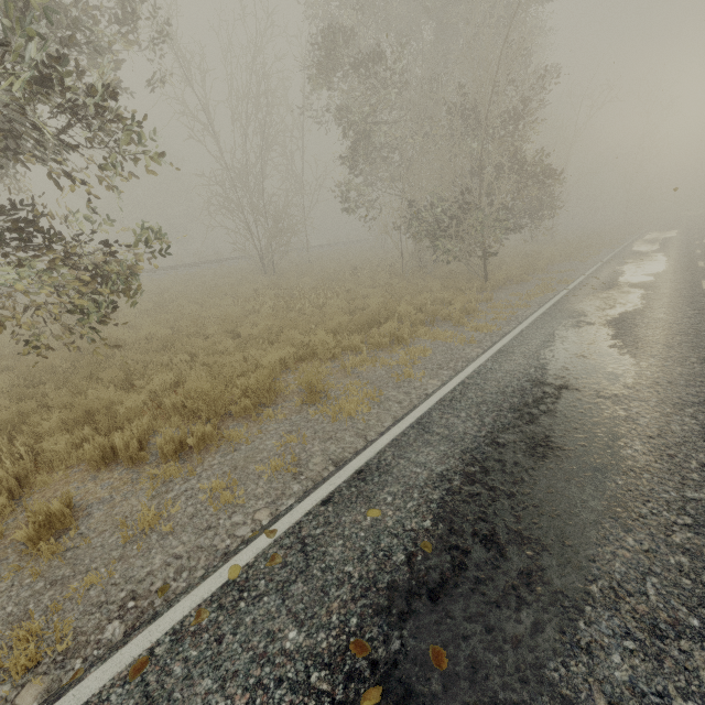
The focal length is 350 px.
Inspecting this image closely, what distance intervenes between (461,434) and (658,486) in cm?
202

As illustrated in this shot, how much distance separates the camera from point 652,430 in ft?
14.5

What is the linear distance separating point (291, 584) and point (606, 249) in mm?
29045

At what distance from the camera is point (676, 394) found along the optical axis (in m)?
5.15

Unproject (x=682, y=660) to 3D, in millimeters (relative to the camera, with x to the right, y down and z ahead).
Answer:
(2055, 1917, 2195)

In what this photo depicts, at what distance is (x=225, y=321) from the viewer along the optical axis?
1165cm

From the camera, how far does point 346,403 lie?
227 inches

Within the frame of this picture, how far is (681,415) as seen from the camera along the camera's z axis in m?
4.65

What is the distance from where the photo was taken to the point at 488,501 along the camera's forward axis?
11.7 feet

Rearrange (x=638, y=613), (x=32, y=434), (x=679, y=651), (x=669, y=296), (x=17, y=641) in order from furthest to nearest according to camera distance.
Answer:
(x=669, y=296), (x=32, y=434), (x=17, y=641), (x=638, y=613), (x=679, y=651)

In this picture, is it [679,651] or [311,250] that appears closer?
[679,651]

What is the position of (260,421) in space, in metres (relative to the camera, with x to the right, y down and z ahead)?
(-1.50, 1.12, 5.75)

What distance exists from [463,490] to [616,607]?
4.80ft

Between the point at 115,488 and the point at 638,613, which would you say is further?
the point at 115,488

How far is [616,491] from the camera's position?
352 centimetres

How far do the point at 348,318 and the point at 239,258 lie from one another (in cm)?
2568

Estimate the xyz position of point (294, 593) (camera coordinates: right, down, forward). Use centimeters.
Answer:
(-47, 196, 287)

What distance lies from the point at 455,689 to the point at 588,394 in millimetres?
4603

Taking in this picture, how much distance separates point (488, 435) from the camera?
15.3ft

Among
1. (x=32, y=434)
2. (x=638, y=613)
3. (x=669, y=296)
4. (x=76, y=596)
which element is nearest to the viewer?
(x=638, y=613)

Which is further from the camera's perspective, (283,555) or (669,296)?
(669,296)

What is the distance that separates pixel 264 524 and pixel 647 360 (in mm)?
6942
